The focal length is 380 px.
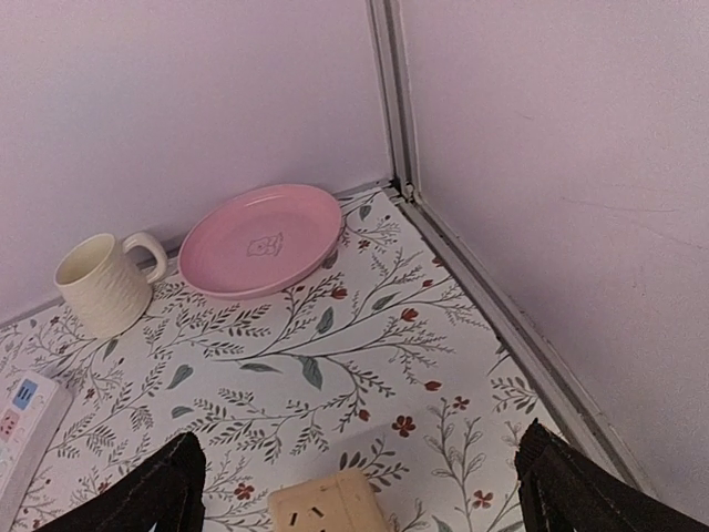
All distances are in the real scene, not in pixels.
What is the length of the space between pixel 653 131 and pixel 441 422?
9.21 inches

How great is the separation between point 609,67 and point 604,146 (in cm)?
5.1

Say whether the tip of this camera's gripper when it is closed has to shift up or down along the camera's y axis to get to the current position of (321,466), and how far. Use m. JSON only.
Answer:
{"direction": "down", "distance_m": 0.092}

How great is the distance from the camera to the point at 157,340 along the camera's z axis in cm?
35.5

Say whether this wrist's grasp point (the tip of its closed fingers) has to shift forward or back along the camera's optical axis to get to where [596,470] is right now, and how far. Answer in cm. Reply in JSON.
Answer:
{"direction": "back", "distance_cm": 3.2}

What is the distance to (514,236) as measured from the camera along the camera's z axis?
335 millimetres

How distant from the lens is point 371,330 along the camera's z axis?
326 millimetres

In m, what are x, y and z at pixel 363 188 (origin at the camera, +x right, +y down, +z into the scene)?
(0.011, -0.106, 0.533)

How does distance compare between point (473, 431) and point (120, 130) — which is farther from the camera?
point (120, 130)

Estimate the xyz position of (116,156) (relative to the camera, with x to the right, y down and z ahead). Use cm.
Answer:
(-30.2, -13.4, 39.7)

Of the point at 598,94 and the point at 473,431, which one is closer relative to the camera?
the point at 598,94

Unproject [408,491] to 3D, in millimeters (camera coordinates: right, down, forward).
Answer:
(34, 152, 219)

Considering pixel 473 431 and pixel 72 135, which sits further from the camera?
pixel 72 135

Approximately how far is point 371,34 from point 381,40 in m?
0.019

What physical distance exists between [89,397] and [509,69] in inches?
19.47

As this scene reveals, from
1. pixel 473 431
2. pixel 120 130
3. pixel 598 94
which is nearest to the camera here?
pixel 598 94

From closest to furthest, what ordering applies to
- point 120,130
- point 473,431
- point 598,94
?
point 598,94 < point 473,431 < point 120,130

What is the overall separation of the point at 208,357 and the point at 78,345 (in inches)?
8.02

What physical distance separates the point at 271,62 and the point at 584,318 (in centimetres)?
42.5

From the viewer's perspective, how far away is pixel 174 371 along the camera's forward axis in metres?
0.322

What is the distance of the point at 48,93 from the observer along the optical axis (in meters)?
0.314

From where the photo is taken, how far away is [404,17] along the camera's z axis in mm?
371

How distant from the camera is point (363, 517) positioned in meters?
0.163

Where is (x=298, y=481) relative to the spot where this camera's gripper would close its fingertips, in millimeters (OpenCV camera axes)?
(-42, 101, 141)

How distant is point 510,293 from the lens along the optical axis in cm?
37.1

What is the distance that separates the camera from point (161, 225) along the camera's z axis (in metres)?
0.476

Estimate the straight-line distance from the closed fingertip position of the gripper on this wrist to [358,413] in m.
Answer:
0.186
